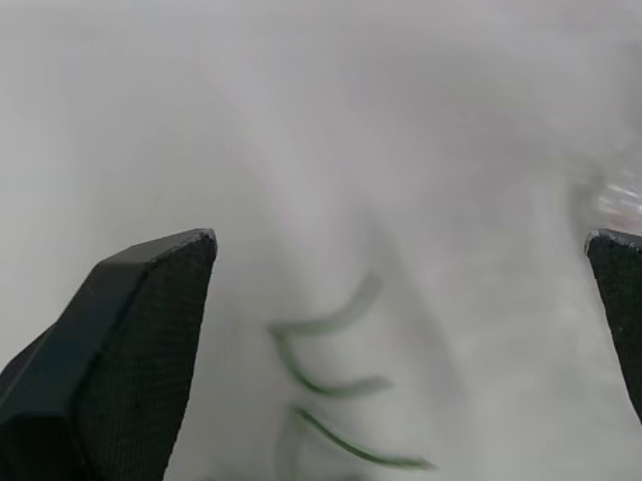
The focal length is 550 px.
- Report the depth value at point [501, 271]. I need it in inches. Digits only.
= 10.1
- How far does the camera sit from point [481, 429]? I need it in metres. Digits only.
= 0.211
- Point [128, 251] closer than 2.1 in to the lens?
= nope
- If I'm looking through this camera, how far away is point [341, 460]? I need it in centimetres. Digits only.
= 18.9
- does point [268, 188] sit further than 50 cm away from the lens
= nope
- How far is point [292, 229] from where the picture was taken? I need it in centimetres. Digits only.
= 22.9
